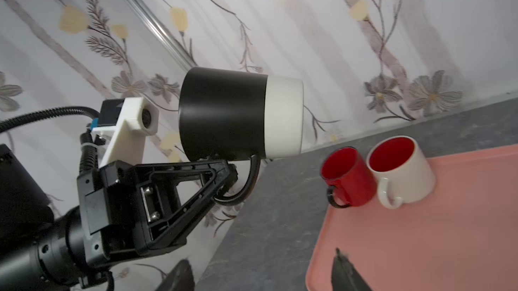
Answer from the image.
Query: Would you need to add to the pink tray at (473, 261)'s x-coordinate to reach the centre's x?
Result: no
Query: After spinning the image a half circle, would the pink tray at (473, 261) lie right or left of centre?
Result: left
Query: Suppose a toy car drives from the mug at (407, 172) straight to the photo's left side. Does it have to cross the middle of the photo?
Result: yes
